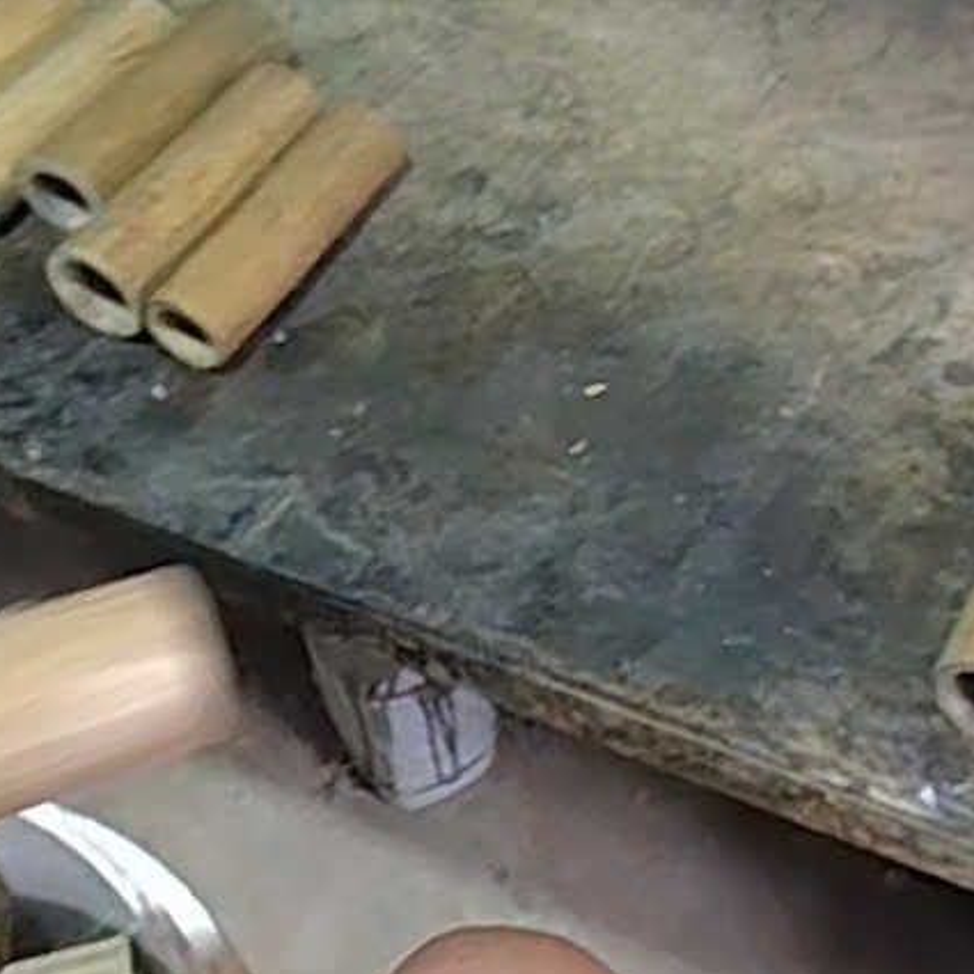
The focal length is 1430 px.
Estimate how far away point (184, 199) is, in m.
0.757
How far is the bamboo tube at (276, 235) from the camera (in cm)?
77.3
